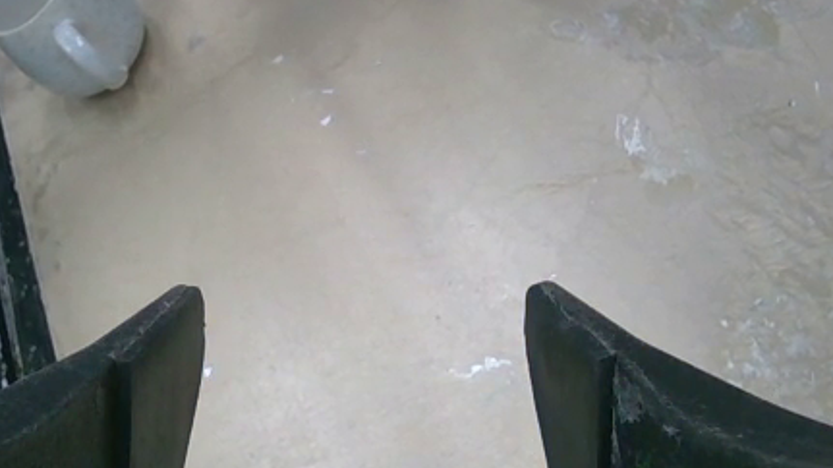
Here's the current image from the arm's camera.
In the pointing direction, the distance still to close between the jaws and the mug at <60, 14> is 342mm.
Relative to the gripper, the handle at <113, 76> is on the left.
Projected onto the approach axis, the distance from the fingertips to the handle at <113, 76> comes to 319mm.
